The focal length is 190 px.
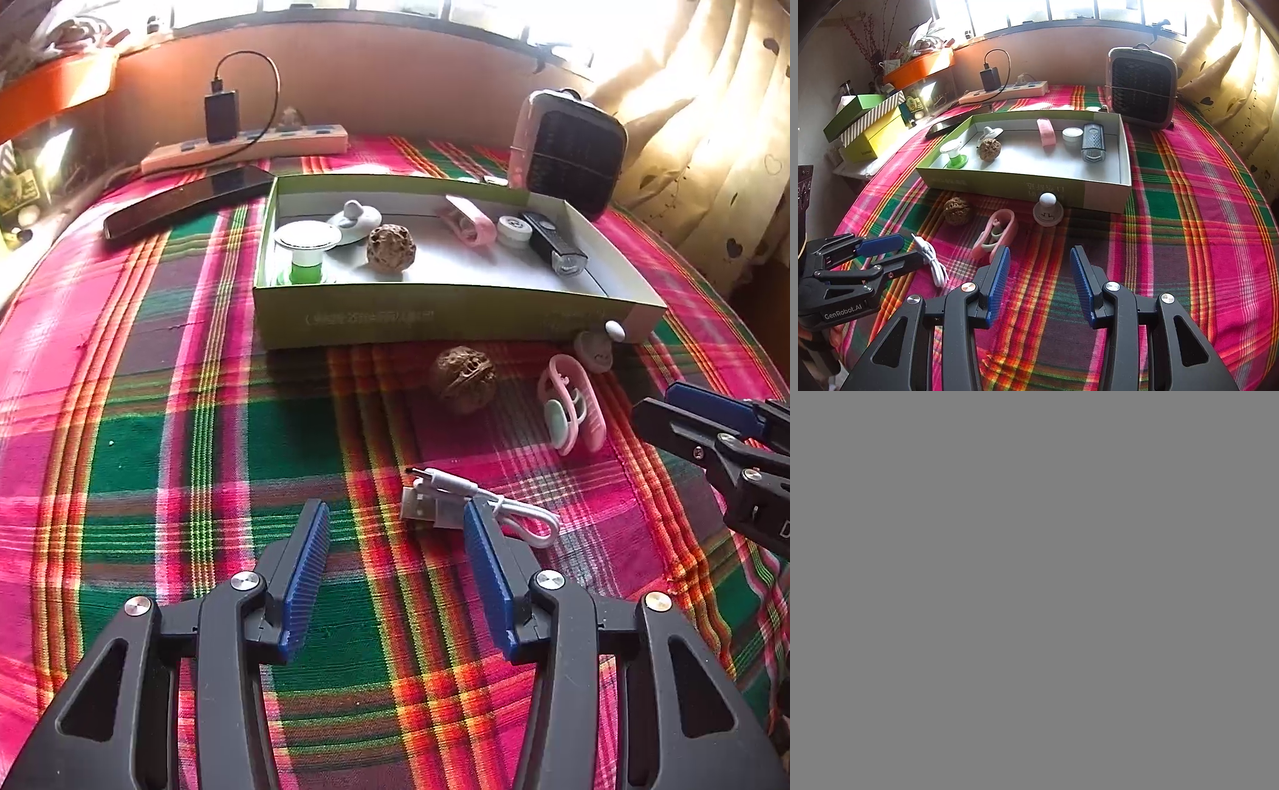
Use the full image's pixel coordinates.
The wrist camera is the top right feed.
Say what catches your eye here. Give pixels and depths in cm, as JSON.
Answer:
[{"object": "pink clip", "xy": [996, 234], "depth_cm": 15.3}]

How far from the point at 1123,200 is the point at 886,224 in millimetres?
289

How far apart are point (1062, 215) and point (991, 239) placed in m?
0.063

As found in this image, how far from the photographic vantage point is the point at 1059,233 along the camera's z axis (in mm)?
159

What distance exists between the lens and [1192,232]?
134 mm

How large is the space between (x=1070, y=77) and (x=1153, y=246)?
554 mm

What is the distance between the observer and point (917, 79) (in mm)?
423

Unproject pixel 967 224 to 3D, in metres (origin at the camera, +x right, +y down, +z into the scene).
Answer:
(-0.072, 0.028, 0.179)

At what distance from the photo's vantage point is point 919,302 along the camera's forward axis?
0.196 ft

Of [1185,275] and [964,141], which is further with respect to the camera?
[964,141]

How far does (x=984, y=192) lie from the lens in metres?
0.196

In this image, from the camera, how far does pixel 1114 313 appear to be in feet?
0.199

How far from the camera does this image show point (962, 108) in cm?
47.4

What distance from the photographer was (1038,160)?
231 mm

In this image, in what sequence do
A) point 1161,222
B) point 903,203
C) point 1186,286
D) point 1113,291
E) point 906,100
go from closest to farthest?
point 1113,291
point 1186,286
point 1161,222
point 903,203
point 906,100

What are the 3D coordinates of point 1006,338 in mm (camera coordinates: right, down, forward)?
(-22, 99, 103)

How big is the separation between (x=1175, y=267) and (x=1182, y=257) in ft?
0.042

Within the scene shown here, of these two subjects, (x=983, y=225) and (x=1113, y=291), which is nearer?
(x=1113, y=291)
